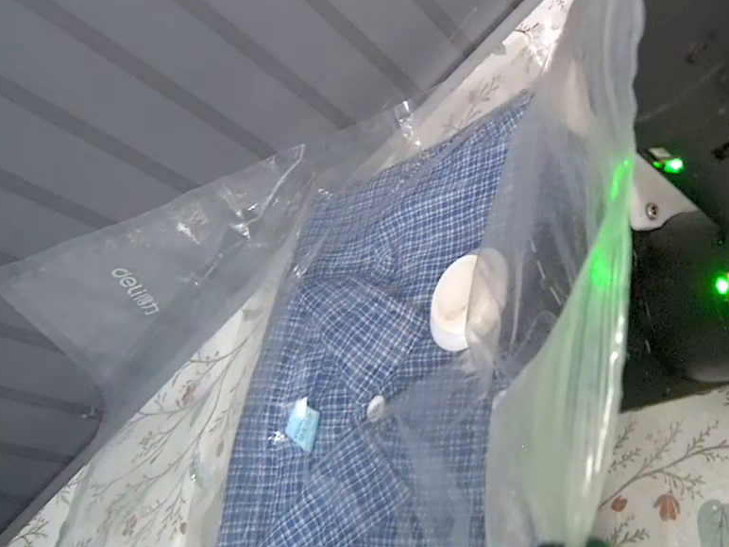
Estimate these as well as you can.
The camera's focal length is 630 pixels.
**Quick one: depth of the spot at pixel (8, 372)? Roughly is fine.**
Approx. 0.62 m.

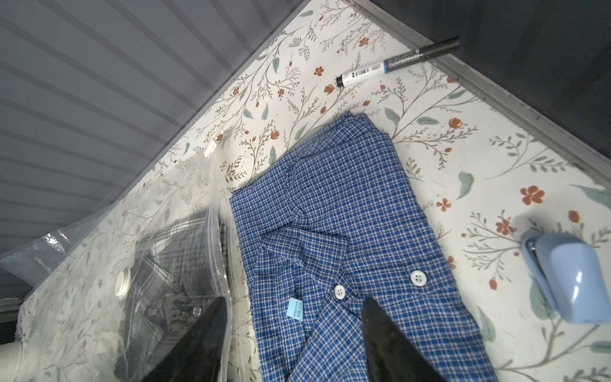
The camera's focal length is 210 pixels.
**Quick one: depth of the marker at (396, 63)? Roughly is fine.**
Approx. 0.29 m.

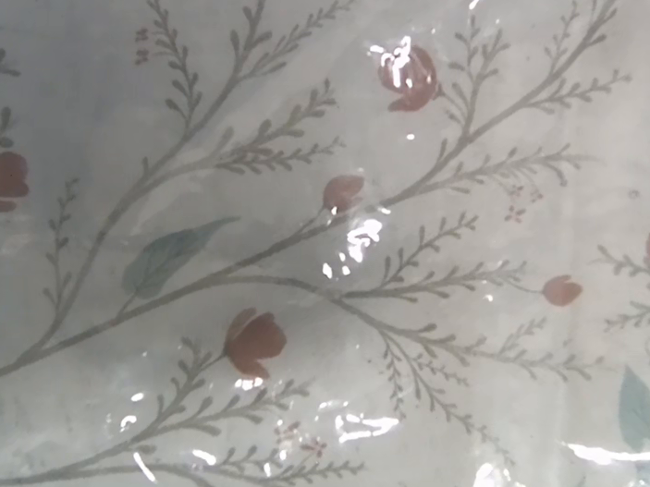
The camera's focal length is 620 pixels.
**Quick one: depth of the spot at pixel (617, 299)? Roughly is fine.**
Approx. 0.16 m.

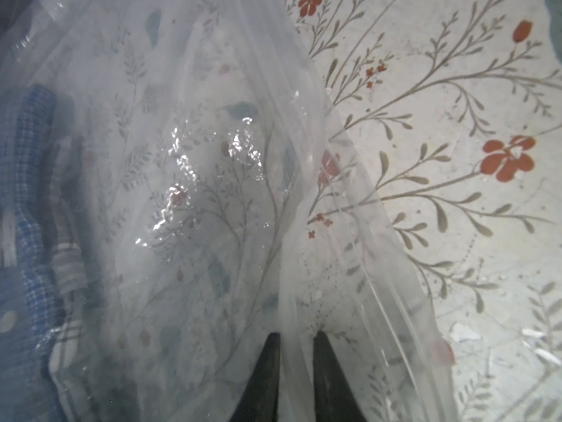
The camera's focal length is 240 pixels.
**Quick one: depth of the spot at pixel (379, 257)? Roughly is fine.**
Approx. 0.11 m.

